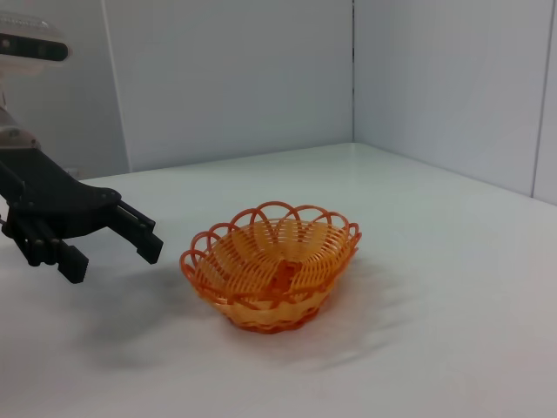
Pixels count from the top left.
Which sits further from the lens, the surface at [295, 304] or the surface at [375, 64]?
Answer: the surface at [375, 64]
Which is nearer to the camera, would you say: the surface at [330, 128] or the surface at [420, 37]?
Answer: the surface at [420, 37]
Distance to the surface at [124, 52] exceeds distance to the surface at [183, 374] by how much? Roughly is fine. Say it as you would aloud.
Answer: forty-five centimetres
